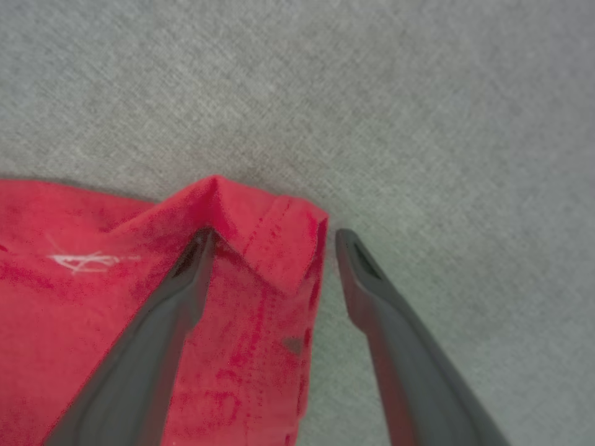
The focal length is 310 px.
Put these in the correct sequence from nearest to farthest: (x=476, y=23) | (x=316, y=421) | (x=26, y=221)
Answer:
1. (x=26, y=221)
2. (x=476, y=23)
3. (x=316, y=421)

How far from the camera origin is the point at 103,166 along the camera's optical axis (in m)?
0.087

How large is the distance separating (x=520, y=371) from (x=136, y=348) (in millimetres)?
172

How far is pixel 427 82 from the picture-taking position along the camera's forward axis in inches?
4.10

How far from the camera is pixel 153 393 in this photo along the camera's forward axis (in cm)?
5.8

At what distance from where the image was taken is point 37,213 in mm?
83

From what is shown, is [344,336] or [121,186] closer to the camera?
[121,186]

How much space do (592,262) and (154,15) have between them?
202mm

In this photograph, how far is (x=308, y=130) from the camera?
0.098 meters

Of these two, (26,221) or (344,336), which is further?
(344,336)

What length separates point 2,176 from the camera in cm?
8.2

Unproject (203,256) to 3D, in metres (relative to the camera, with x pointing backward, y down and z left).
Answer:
(-0.088, 0.010, 0.028)

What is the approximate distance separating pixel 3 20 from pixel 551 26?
7.11 inches

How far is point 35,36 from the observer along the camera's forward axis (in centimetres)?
7.5

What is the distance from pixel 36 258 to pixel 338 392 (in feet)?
0.404

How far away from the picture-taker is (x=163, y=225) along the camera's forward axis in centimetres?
9.1

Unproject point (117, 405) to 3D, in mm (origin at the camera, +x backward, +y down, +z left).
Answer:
(-52, 34, 33)

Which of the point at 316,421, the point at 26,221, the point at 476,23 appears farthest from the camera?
the point at 316,421

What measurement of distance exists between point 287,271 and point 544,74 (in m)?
0.121

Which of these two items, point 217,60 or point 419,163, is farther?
point 419,163

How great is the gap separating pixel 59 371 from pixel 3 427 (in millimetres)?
34

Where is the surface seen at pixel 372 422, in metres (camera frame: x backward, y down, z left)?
(-0.138, 0.090, -0.033)

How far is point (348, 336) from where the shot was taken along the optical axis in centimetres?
12.1
